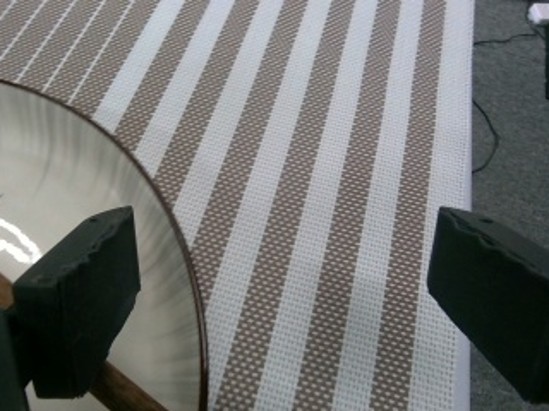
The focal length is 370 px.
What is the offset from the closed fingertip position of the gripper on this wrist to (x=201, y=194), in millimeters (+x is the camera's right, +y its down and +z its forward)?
(-28, -10, 24)

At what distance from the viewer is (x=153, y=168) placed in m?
0.139

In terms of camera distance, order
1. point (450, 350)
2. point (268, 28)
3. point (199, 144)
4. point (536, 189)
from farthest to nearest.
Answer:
1. point (536, 189)
2. point (268, 28)
3. point (199, 144)
4. point (450, 350)

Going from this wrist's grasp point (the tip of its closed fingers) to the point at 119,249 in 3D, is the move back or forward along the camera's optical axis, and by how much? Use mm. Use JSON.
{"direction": "back", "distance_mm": 36}

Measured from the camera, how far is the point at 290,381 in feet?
0.378

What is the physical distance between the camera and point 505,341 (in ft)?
0.242

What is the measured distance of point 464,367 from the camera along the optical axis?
12.4 centimetres

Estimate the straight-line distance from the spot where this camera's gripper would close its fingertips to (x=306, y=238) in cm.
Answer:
2.5

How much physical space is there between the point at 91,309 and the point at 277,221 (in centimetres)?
7.8

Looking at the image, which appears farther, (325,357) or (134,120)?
(134,120)

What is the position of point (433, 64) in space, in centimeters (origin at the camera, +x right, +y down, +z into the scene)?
(7.4, -6.6, 17.8)

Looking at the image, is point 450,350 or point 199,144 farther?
point 199,144

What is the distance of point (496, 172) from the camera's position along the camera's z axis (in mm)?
953

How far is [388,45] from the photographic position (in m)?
0.180

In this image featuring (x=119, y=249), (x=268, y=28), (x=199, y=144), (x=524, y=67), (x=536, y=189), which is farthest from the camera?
(x=524, y=67)

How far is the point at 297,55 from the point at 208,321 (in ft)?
0.400

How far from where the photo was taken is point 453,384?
121mm

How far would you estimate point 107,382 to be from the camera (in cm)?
8.9

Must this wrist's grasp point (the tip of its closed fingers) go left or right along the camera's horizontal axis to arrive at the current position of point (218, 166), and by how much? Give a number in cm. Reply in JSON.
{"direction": "left", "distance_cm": 2.3}

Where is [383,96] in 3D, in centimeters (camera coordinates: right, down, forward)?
(4.7, -4.8, 16.7)

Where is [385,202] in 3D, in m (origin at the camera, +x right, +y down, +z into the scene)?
(0.042, -0.001, 0.145)

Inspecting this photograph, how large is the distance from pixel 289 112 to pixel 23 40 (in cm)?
12.1

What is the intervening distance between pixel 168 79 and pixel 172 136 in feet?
0.095

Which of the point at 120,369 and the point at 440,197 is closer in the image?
the point at 120,369

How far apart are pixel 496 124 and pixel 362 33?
1003 millimetres

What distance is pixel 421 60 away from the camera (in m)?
0.179

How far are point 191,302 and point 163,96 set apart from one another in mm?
97
